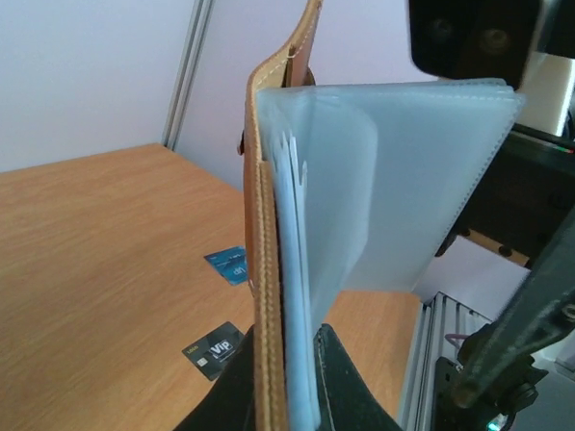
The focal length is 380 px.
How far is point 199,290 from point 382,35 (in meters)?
0.553

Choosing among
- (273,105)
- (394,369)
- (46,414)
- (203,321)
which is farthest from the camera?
(394,369)

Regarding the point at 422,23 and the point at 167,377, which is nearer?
the point at 422,23

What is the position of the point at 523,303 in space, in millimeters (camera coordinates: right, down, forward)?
(70, 26, 111)

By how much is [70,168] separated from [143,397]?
1.560 ft

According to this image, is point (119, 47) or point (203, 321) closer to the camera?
point (203, 321)

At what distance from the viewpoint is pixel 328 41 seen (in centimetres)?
72.9

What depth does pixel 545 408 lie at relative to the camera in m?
0.600

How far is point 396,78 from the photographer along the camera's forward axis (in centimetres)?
70.1

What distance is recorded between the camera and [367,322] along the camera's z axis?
2.068ft

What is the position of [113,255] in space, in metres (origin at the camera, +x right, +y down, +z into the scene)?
(-0.252, 0.058, 0.544)

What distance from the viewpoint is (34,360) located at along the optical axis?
38.0cm

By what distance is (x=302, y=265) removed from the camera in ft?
0.218

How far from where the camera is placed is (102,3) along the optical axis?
61.4cm

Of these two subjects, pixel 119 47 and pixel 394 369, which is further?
pixel 119 47

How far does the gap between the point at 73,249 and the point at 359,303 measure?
46.3cm

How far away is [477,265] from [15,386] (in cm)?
75.3

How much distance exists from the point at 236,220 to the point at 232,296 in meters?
0.217

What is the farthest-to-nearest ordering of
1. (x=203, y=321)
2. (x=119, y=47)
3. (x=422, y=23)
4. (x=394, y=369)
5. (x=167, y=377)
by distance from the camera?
(x=119, y=47) → (x=394, y=369) → (x=203, y=321) → (x=167, y=377) → (x=422, y=23)

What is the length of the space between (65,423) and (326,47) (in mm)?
708

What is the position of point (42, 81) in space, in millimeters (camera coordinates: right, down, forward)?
(-390, -214, 594)

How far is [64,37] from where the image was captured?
0.587 meters

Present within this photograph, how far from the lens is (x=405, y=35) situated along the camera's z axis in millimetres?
673
